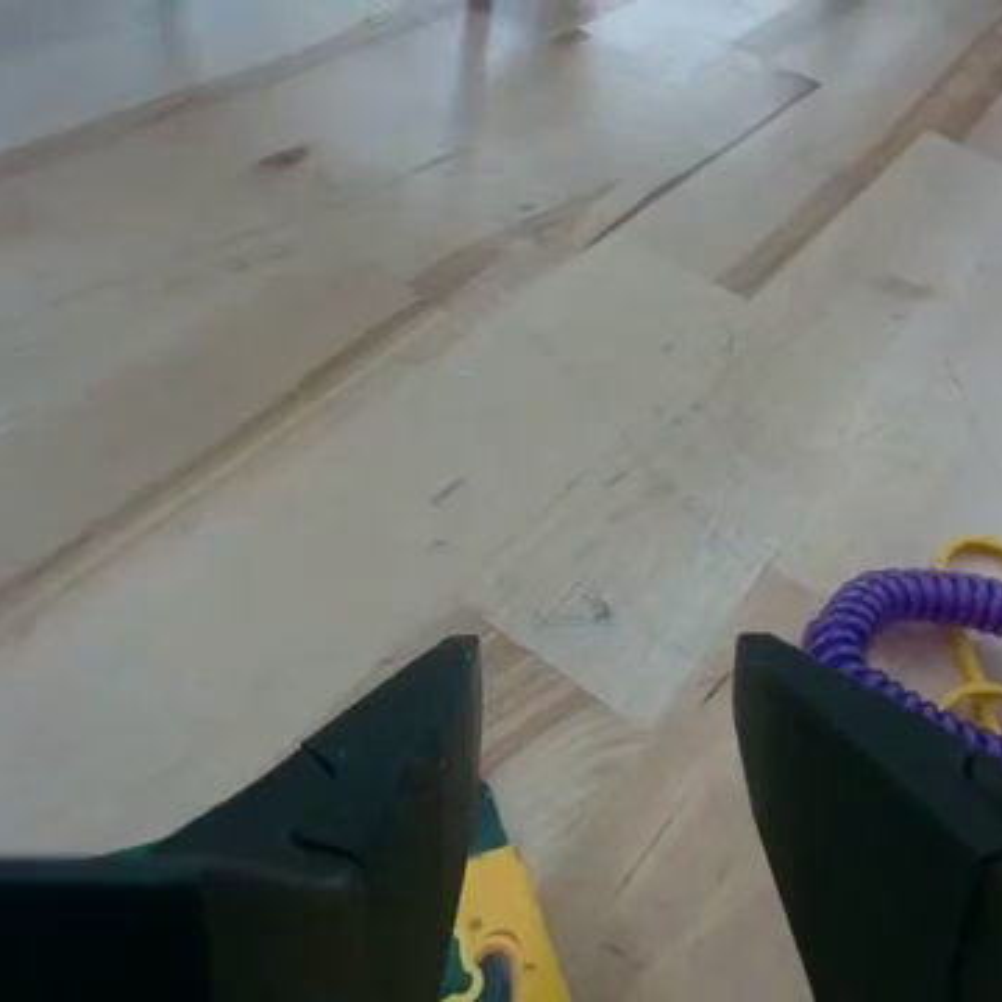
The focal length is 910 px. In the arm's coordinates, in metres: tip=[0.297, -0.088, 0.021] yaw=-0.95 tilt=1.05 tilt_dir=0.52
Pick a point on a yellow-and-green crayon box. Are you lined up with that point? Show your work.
Yellow-and-green crayon box: at (496, 933)
Spot straight below the gripper: (559, 786)
Gap right in the picture ≈ -0.010 m
Gap up in the picture ≈ -0.024 m
Picture right, in the arm's axes = (cos(yaw), sin(yaw)) = (cos(-0.95), sin(-0.95)) = (0.582, -0.813)
Picture up, in the arm's axes = (-sin(yaw), cos(yaw)) = (0.813, 0.582)
Move = gap right × picture right + gap up × picture up = -0.010 × (0.582, -0.813) + (-0.024) × (0.813, 0.582) = (-0.025, -0.006) m
Target = tip + move = (0.297, -0.088) + (-0.025, -0.006) = (0.272, -0.094) m
Distance to move = √((-0.025)² + (-0.006)²) = 0.026 m
Lined up (within 0.02 m)? 0.026 ≥ 0.02, so no
